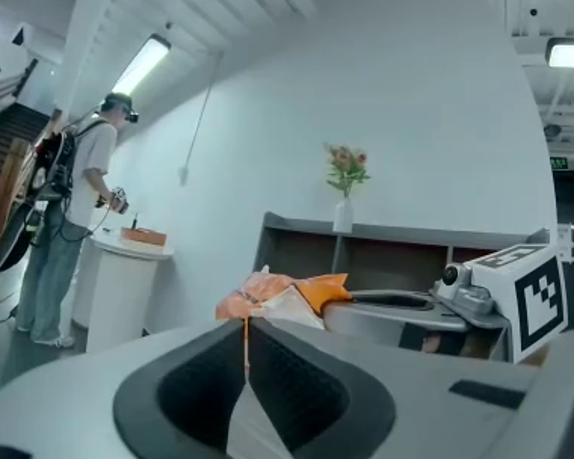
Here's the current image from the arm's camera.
The surface at [136, 192] sits 216 centimeters from the camera.
From where the picture was taken, the surface at [139, 289] is about 103 centimeters away.
The distance of the surface at [251, 103] from the surface at [414, 225] is about 119 centimeters.
Looking through the camera, the surface at [414, 225] is about 74 centimeters away.
From the camera's viewpoint, the farther of the surface at [233, 165] and the surface at [311, 76] is the surface at [233, 165].
The surface at [281, 47] appears at a camera distance of 127 centimeters.
Between the surface at [139, 289] and the surface at [136, 192], the distance is 162 centimeters.
